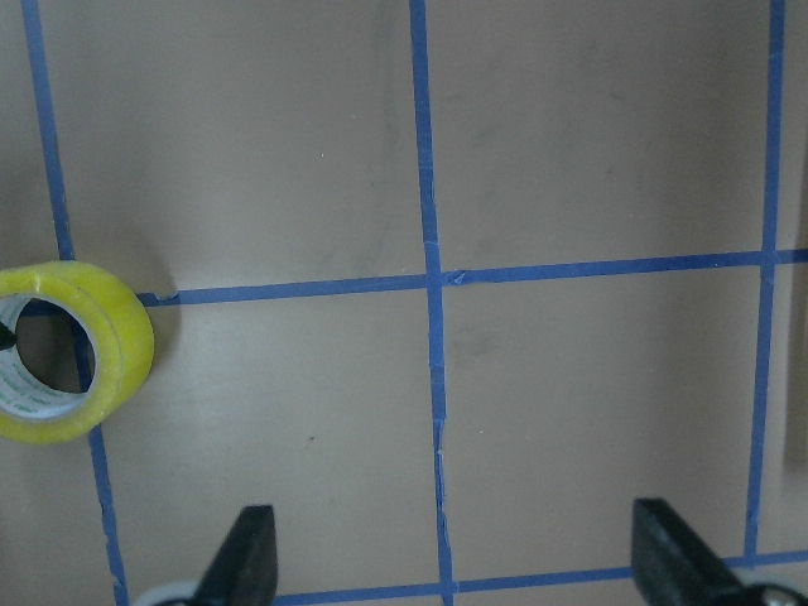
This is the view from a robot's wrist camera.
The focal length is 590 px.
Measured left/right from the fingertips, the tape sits 0.249 m to the left.
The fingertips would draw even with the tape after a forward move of 0.212 m.
